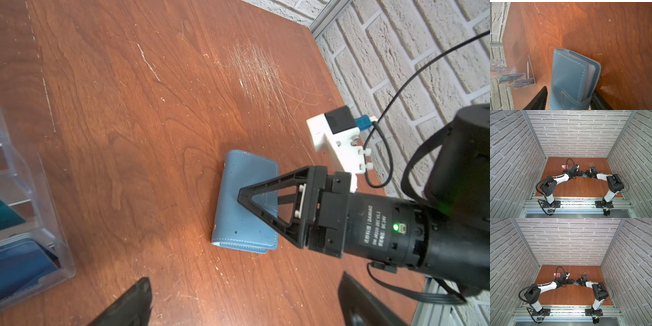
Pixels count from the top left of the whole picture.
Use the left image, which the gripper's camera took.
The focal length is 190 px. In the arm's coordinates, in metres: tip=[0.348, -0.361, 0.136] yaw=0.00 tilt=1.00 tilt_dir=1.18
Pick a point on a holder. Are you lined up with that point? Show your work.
Holder: pixel (237, 226)
Where the gripper would land if lowered straight down: (180, 279)
Offset right in the picture ≈ 0.046 m
Offset up in the picture ≈ 0.047 m
Picture right, in the arm's axes = (cos(yaw), sin(yaw)) = (cos(0.00), sin(0.00)) = (1.000, 0.000)
Picture up, in the arm's axes = (-sin(yaw), cos(yaw)) = (0.000, 1.000)
Move = offset right × picture right + offset up × picture up = 0.046 × (1.000, 0.000) + 0.047 × (0.000, 1.000) = (0.046, 0.047) m
Goal = tip + move = (0.348, -0.361) + (0.046, 0.047) = (0.394, -0.314) m
Distance to move = √(0.046² + 0.047²) = 0.066 m
Lined up (within 0.02 m)? 0.066 ≥ 0.02, so no
